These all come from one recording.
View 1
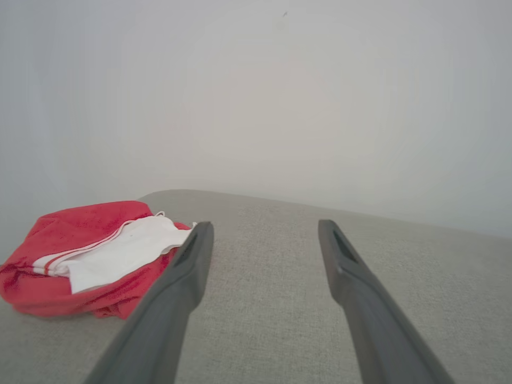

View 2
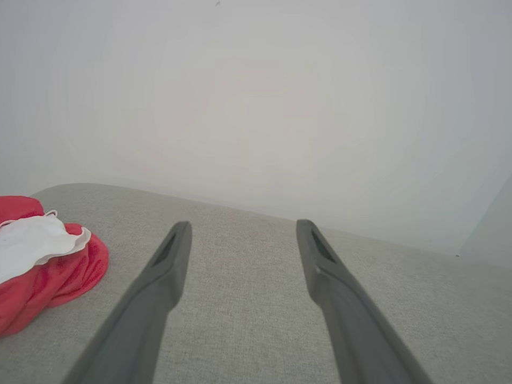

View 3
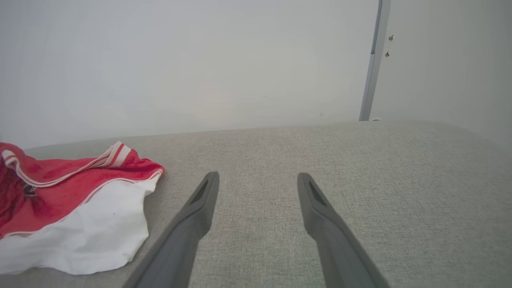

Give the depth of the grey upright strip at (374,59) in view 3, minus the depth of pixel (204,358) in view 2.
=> 10.6 inches.
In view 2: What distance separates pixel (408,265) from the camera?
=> 14.5 inches.
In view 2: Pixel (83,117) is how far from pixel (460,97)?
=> 30.4 inches.
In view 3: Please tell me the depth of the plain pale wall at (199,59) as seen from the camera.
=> 18.1 inches.
